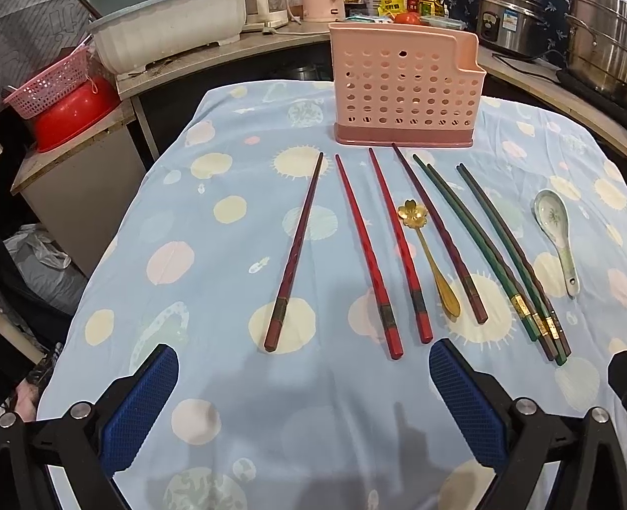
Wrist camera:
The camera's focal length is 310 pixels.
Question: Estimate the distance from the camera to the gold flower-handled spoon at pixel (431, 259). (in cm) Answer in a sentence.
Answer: That's 24.1 cm.

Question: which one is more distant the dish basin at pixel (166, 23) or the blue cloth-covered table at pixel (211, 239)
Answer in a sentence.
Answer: The dish basin is the more distant one.

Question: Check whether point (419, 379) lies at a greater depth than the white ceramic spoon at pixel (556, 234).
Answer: No

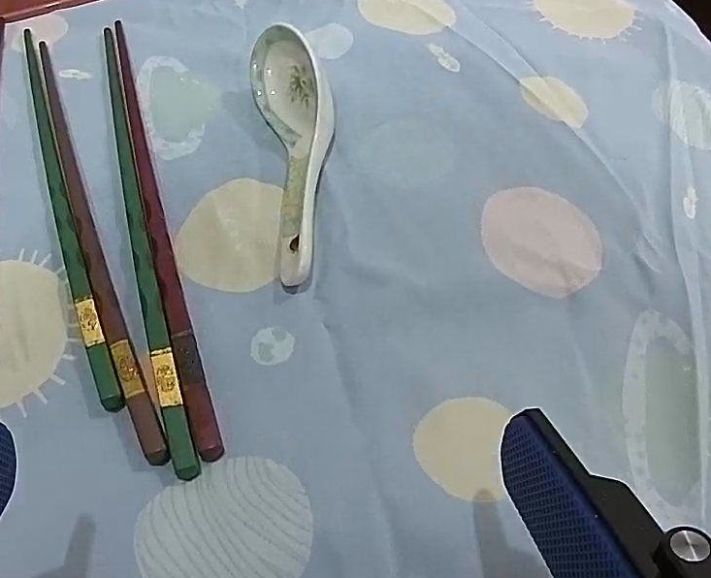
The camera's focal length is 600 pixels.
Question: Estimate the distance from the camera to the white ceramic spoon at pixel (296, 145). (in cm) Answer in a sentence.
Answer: That's 23.1 cm.

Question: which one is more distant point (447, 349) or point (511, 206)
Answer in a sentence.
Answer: Point (511, 206) is the more distant one.

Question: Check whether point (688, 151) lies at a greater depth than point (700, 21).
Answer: No

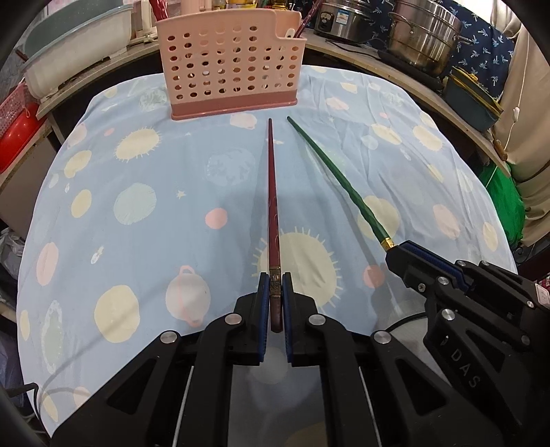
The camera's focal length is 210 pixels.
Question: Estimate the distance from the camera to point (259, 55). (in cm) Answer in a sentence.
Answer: That's 19.7 cm.

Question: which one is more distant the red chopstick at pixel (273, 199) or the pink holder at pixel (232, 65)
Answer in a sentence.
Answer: The pink holder is the more distant one.

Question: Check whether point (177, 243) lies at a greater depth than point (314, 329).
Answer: Yes

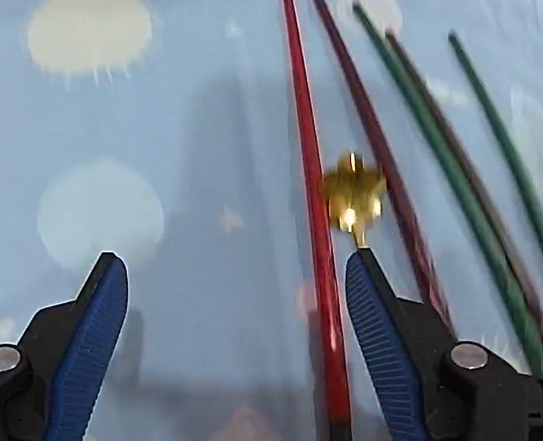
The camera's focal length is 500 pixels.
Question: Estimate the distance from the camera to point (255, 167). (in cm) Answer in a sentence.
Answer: That's 19.7 cm.

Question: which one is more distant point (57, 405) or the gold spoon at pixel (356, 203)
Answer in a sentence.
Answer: The gold spoon at pixel (356, 203) is the more distant one.

